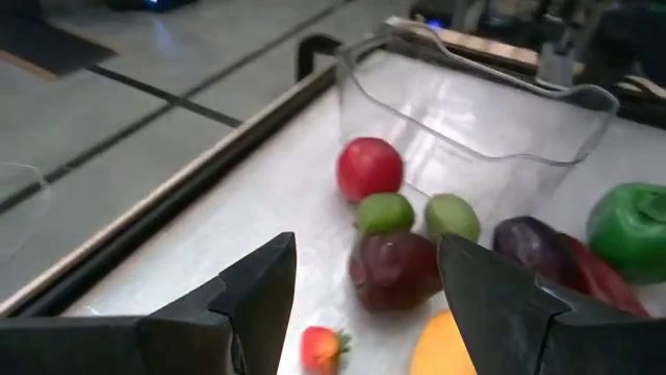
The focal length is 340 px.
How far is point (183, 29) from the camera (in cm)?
252.0
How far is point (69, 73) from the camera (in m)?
1.979
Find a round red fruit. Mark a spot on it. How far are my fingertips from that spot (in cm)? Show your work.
Where the fingertips would meet: at (367, 249), depth ≈ 11.0 cm
Round red fruit: at (370, 167), depth ≈ 32.5 cm
Ahead = object depth − fingertip depth = 32.5 − 11.0 = 21.5 cm
Right of the fingertips ≈ 2.3 cm
Down from the fingertips ≈ -4.1 cm
Total distance = √(ahead² + right² + down²) = √(21.5² + 2.3² + (-4.1)²) = 22.0 cm
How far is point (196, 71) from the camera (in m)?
2.106
